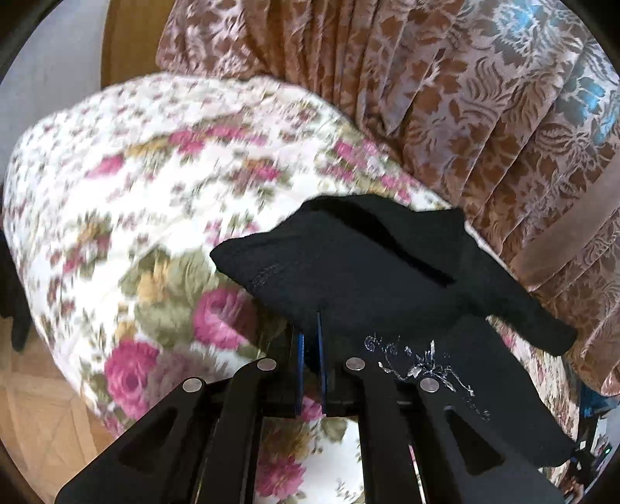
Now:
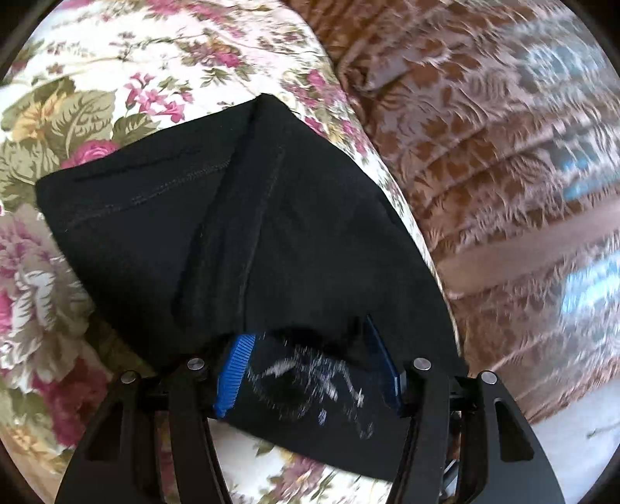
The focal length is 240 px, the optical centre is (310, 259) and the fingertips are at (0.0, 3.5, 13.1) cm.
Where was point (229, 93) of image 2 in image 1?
[282, 207]
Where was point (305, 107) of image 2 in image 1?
[345, 184]
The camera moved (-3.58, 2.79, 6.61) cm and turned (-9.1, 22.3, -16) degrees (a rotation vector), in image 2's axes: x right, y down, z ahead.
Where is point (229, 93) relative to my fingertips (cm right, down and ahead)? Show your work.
Same point in image 1: (282, 207)
Lens distortion: too large to triangulate
Depth ~ 16.9 cm
Right of the camera ~ -7.3 cm
Down from the camera ~ -15.0 cm
Offset = (right, down, depth) - fingertips = (-7.3, -15.0, 16.9) - (0.0, 3.5, 13.1) = (-7.3, -18.5, 3.8) cm
Between the fingers? no
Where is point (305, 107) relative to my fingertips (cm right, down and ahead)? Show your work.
Same point in image 1: (345, 184)
Lens distortion: too large to triangulate
Depth ~ 26.2 cm
Right of the camera ~ -0.5 cm
Down from the camera ~ -19.5 cm
Offset = (right, down, depth) - fingertips = (-0.5, -19.5, 26.2) - (0.0, 3.5, 13.1) = (-0.5, -23.0, 13.1) cm
Between the fingers? no
